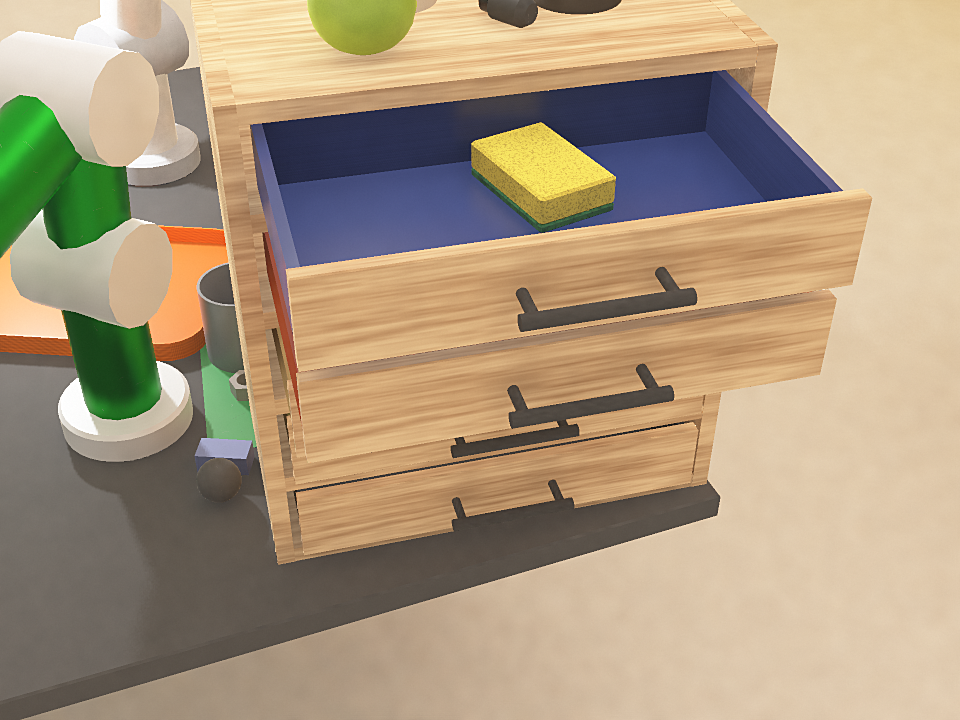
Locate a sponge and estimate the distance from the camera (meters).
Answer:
(542,177), 0.877 meters

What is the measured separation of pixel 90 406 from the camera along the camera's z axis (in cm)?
122.5

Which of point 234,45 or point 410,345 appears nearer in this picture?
point 410,345

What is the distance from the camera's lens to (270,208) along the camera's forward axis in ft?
2.64

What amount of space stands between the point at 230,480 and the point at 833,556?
117.3 centimetres

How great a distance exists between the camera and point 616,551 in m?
1.99

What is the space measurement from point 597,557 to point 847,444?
0.54 meters

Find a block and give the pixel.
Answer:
(226, 451)

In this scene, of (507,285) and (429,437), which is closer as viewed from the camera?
(507,285)

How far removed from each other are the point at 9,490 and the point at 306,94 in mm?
573

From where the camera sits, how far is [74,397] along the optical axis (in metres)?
1.25

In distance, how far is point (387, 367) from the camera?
0.78m

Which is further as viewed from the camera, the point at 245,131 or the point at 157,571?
the point at 157,571

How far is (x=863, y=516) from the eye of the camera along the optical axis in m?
2.06

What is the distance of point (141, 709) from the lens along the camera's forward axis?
1.75 meters

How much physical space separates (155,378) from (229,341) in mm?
106

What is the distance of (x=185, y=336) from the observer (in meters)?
1.39

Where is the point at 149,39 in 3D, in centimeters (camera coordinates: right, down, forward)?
(-42.1, -40.8, 155.8)

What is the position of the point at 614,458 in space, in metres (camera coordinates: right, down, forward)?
(0.124, 0.091, 1.132)
